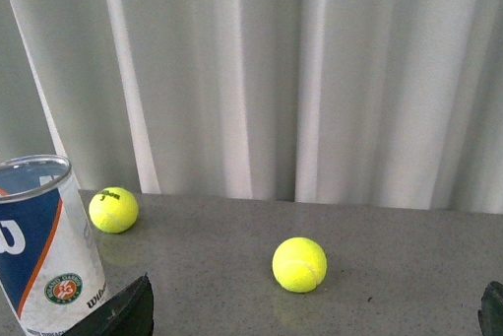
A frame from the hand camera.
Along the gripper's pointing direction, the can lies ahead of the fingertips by 15.7cm.
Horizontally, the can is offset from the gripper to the left.
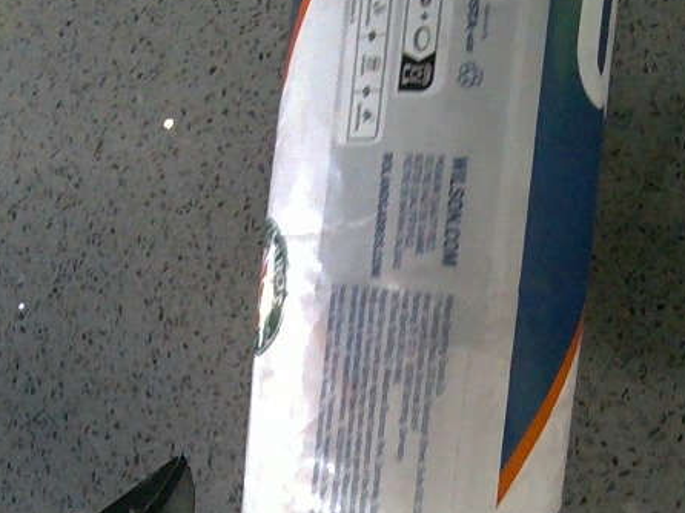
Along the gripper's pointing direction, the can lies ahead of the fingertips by 2.0cm.
